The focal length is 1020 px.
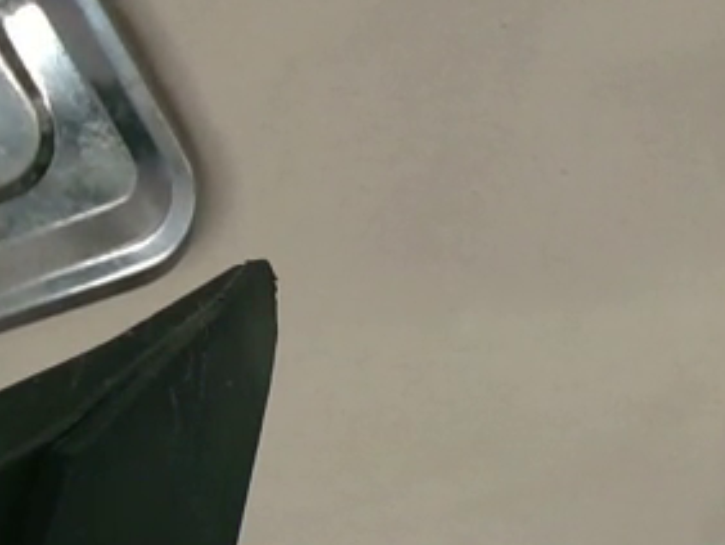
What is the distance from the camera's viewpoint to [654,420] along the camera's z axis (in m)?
0.309

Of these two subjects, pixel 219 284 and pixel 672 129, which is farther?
pixel 672 129

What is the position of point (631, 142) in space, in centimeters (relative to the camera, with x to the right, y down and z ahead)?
(7.2, -3.5, 26.5)

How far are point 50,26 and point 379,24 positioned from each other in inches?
3.44

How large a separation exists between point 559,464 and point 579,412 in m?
0.021

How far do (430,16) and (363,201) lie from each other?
0.191 ft

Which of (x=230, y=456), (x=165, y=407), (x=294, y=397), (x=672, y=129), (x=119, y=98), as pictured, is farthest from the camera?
(x=294, y=397)

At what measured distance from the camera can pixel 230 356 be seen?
0.428 feet

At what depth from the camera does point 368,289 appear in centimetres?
30.4

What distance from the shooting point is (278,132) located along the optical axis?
0.283 meters

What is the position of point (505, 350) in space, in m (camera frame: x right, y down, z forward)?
(0.043, 0.023, 0.307)

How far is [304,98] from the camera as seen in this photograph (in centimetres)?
27.6

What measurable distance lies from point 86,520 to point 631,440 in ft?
0.817

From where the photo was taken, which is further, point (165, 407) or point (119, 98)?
point (119, 98)

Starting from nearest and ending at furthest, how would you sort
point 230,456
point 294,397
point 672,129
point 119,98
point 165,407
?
point 165,407
point 230,456
point 672,129
point 119,98
point 294,397

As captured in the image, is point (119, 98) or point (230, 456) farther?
point (119, 98)

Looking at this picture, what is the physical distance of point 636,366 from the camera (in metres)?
0.301

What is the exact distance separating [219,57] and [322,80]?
0.092 ft

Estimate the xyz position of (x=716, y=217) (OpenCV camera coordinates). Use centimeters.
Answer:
(9.8, -1.5, 27.2)

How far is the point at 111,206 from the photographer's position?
30.1cm

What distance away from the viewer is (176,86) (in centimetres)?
28.0

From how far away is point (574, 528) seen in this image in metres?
0.334

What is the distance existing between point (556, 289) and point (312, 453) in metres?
0.101
